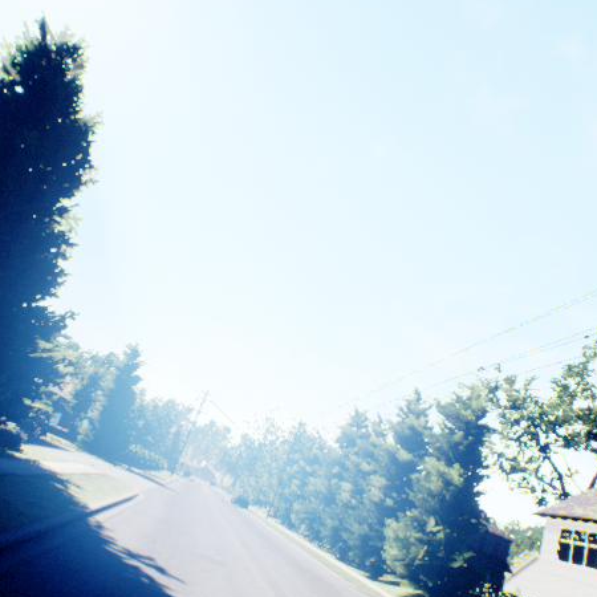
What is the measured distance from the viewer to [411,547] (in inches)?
719

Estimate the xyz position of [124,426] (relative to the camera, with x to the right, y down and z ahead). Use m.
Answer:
(-14.69, 10.84, 33.17)

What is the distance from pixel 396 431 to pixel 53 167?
23231 millimetres

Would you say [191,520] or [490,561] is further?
[490,561]

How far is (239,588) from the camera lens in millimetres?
7574

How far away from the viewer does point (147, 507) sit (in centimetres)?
1375

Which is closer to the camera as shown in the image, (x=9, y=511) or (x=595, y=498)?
(x=9, y=511)

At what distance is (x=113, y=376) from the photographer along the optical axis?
34319mm

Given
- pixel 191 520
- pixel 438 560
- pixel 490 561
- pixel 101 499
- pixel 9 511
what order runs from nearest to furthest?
pixel 9 511
pixel 101 499
pixel 191 520
pixel 438 560
pixel 490 561

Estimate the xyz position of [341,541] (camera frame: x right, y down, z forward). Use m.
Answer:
(2.83, 16.47, 27.19)

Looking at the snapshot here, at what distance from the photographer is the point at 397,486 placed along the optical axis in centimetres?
2546

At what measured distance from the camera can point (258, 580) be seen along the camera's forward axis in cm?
912

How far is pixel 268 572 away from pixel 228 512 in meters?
20.5

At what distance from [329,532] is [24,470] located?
25.0 meters

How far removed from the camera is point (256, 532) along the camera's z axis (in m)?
22.0

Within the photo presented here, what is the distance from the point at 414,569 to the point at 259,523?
15.8 metres

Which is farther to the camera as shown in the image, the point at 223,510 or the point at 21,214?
the point at 223,510

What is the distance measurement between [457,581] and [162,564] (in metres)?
17.2

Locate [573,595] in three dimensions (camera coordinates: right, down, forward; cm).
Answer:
(1482, 1624, 2300)

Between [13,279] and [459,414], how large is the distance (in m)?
20.6

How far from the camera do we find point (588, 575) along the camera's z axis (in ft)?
75.1

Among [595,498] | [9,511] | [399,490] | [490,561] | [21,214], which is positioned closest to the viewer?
[9,511]

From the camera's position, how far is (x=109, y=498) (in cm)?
1132
